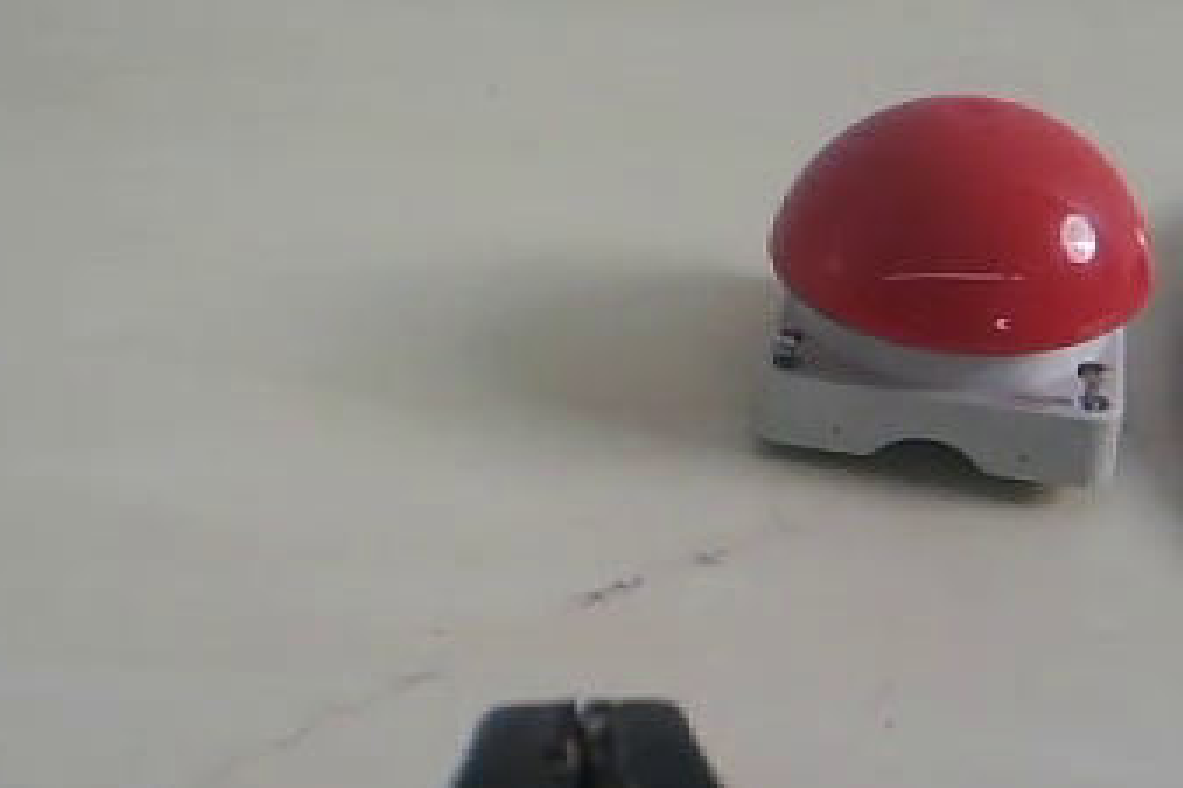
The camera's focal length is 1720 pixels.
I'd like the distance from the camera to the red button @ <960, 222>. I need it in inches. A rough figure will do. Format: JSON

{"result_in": 14}

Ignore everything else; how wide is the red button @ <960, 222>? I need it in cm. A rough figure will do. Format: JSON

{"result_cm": 8}

